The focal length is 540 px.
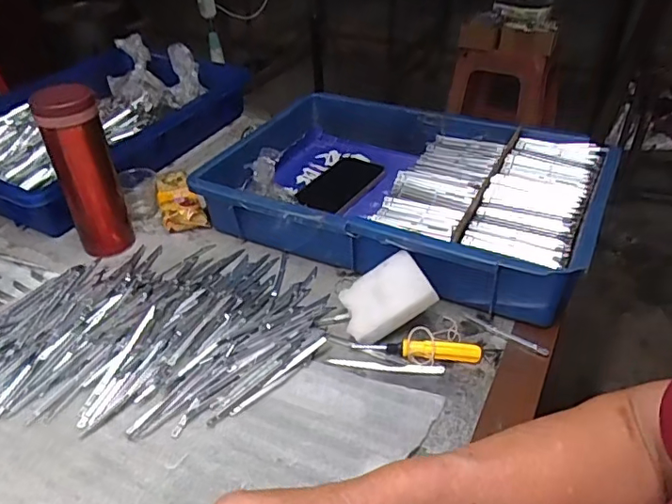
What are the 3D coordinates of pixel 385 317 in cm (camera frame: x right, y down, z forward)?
(4.4, 5.9, 49.0)

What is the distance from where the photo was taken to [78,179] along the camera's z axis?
57.2cm

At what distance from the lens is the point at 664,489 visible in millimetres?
304

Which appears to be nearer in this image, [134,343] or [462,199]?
[134,343]

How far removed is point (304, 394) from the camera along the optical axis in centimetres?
46.6

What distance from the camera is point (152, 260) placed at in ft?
2.003

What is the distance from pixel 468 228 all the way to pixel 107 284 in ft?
1.193

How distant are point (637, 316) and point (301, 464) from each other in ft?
3.888

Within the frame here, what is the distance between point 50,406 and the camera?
1.504 feet

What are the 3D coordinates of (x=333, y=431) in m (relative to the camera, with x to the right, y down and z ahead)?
(-0.002, 0.141, 0.429)

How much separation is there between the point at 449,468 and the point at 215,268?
366mm

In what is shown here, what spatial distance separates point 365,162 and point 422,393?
1.277ft

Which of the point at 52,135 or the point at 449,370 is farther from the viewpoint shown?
the point at 52,135

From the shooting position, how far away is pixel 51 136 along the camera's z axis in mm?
531

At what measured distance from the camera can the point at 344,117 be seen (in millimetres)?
764

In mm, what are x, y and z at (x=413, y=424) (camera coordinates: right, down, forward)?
(61, 136, 430)

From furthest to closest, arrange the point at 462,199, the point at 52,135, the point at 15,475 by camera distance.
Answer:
the point at 462,199, the point at 52,135, the point at 15,475

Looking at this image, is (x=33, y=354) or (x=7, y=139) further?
(x=7, y=139)

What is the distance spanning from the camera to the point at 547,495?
305mm

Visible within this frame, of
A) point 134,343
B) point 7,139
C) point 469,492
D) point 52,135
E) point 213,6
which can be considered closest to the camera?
point 469,492

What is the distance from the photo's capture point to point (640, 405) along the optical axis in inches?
12.57

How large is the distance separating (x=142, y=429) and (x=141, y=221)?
0.313 metres

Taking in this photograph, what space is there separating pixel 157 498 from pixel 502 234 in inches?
14.57
